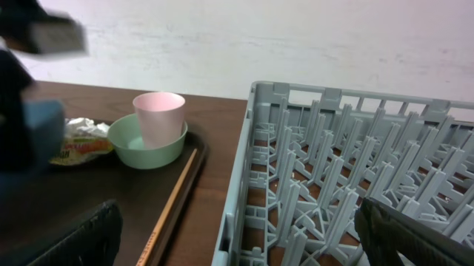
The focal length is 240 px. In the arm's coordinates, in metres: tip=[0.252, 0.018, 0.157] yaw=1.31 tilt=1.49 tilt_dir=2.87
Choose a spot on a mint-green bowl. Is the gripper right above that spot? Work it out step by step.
Mint-green bowl: at (144, 151)
Where the gripper would land: below the image
Error right in the image ≈ -0.118 m
Error up in the image ≈ 0.206 m
Image right, in the arm's axes = (cos(yaw), sin(yaw)) = (cos(1.31), sin(1.31)) = (0.258, 0.966)
Image up, in the arm's axes = (-sin(yaw), cos(yaw)) = (-0.966, 0.258)
Move = error right × image right + error up × image up = -0.118 × (0.258, 0.966) + 0.206 × (-0.966, 0.258) = (-0.229, -0.061) m
New position = tip + move = (0.252, 0.018) + (-0.229, -0.061) = (0.023, -0.043) m
Length of the move = √((-0.229)² + (-0.061)²) = 0.237 m
Lined up (within 0.02 m)? 0.237 ≥ 0.02, so no
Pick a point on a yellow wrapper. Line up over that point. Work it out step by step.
Yellow wrapper: at (84, 148)
Where the gripper would land: below the image
Error right in the image ≈ -0.224 m
Error up in the image ≈ 0.237 m
Image right, in the arm's axes = (cos(yaw), sin(yaw)) = (cos(1.31), sin(1.31)) = (0.258, 0.966)
Image up, in the arm's axes = (-sin(yaw), cos(yaw)) = (-0.966, 0.258)
Move = error right × image right + error up × image up = -0.224 × (0.258, 0.966) + 0.237 × (-0.966, 0.258) = (-0.287, -0.155) m
New position = tip + move = (0.252, 0.018) + (-0.287, -0.155) = (-0.035, -0.137) m
Length of the move = √((-0.287)² + (-0.155)²) = 0.326 m
Lined up before moving (within 0.02 m)? 0.326 ≥ 0.02, so no
